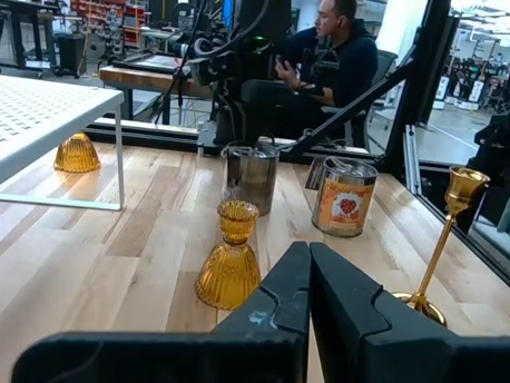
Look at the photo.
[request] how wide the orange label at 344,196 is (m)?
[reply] 0.06 m.
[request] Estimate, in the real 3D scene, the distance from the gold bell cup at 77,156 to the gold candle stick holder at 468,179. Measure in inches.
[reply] 22 in.
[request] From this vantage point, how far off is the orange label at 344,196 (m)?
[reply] 0.49 m.
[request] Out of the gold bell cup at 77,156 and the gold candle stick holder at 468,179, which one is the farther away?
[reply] The gold bell cup.
